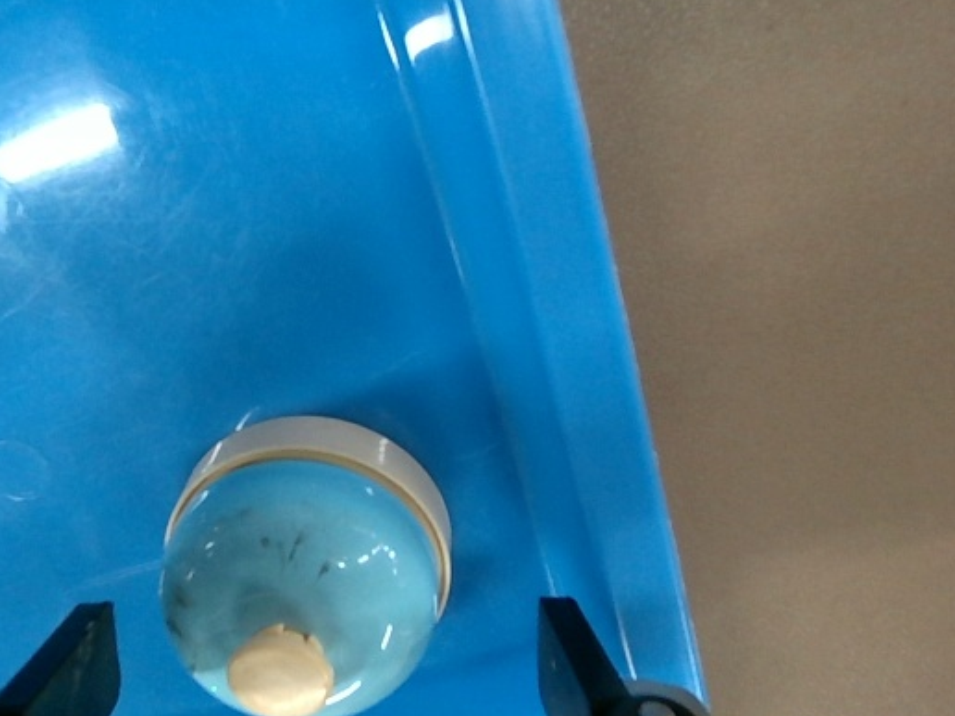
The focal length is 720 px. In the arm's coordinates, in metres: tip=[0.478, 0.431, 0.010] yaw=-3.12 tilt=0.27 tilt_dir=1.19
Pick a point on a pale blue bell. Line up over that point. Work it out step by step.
Pale blue bell: at (306, 574)
Spot straight below the gripper: (327, 613)
Offset right in the image ≈ 0.001 m
Offset up in the image ≈ 0.028 m
Image right, in the arm's axes = (cos(yaw), sin(yaw)) = (cos(-3.12), sin(-3.12)) = (-1.000, -0.022)
Image up, in the arm's axes = (-sin(yaw), cos(yaw)) = (0.022, -1.000)
Move = offset right × image right + offset up × image up = 0.001 × (-1.000, -0.022) + 0.028 × (0.022, -1.000) = (0.000, -0.028) m
Target = tip + move = (0.478, 0.431) + (0.000, -0.028) = (0.478, 0.403) m
Length of the move = √(0.000² + (-0.028)²) = 0.028 m
Already lined up (within 0.02 m)? 0.028 ≥ 0.02, so no
